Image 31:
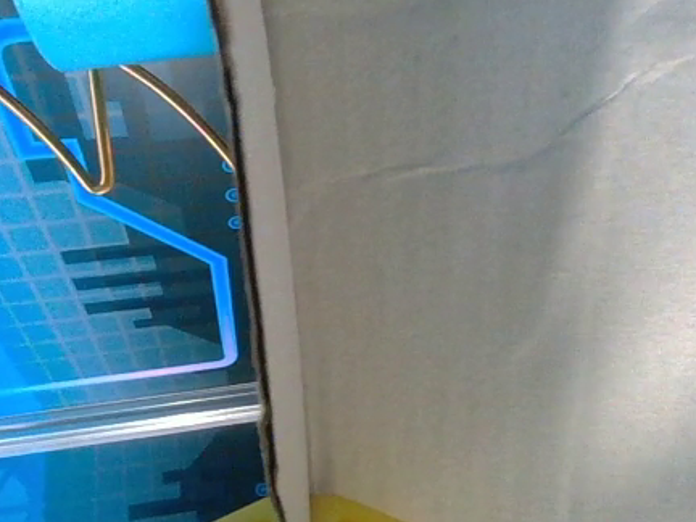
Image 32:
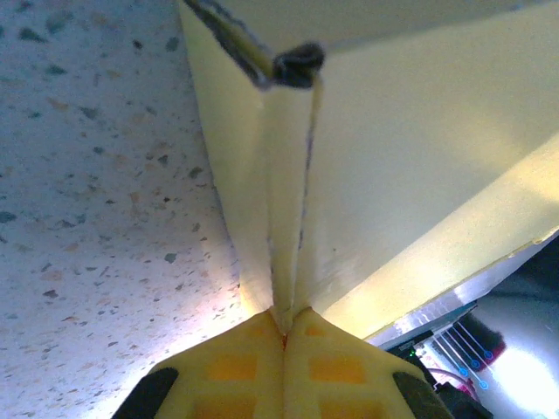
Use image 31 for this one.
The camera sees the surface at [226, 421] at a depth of 83.1 cm.
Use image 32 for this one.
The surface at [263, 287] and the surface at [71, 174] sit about 4.8 cm from each other.
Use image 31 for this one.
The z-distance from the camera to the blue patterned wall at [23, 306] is 63.1 cm.
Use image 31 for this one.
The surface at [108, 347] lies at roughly 71.9 cm from the camera.
